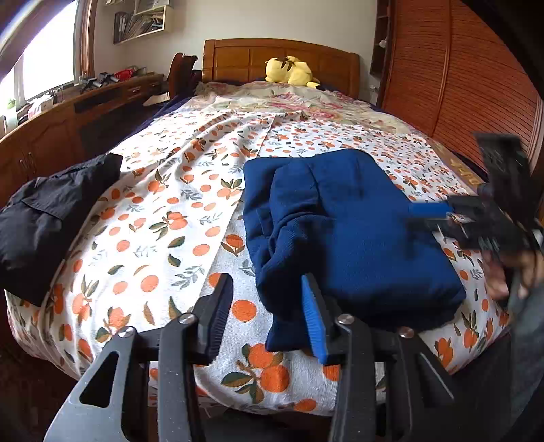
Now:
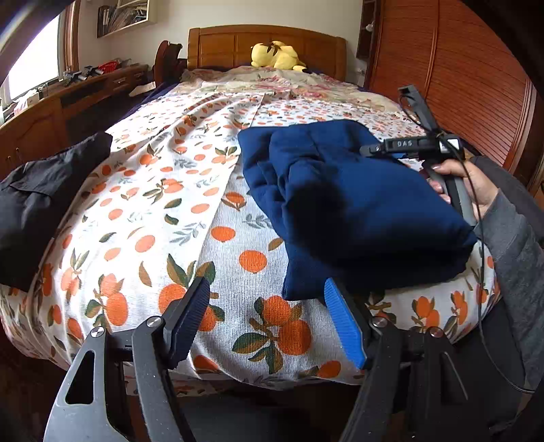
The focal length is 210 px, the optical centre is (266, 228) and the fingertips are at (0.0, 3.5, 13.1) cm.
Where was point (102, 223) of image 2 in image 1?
[111, 254]
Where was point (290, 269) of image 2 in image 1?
[273, 326]
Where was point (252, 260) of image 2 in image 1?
[243, 310]
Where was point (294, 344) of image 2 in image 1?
[274, 384]
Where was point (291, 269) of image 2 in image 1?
[274, 326]
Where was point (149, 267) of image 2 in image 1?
[153, 308]
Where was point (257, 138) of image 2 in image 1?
[261, 174]
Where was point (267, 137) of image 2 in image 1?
[270, 173]
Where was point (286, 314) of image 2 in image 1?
[269, 359]
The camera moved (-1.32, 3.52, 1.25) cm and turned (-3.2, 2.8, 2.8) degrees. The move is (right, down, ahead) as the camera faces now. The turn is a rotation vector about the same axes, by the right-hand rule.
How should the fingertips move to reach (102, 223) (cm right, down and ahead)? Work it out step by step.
In image 1: (111, 254)
Lens distortion: too large to triangulate
Depth by eye ≈ 18.1 cm
Right of the camera ≈ -18.2 cm
Down from the camera ≈ -0.5 cm
Offset = (right, down, depth) - fingertips = (-18.2, -0.5, 18.1) - (0.0, 3.5, 13.1) = (-18.2, -4.0, 5.0) cm
Would closing now pinch that exact spot? no
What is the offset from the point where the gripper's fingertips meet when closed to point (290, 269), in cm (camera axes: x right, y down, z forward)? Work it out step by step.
In image 1: (273, 326)
Lens distortion: too large to triangulate
Depth by eye ≈ 13.2 cm
Right of the camera = (x - centre x) * depth / focal length = (290 - 266) * 13.2 / 210 = 1.5 cm
Down from the camera = (y - centre y) * depth / focal length = (269 - 228) * 13.2 / 210 = 2.6 cm
Offset = (right, down, depth) - fingertips = (1.5, 2.6, 13.2) - (0.0, 3.5, 13.1) = (1.5, -0.9, 0.1) cm
Would closing now pinch that exact spot? yes
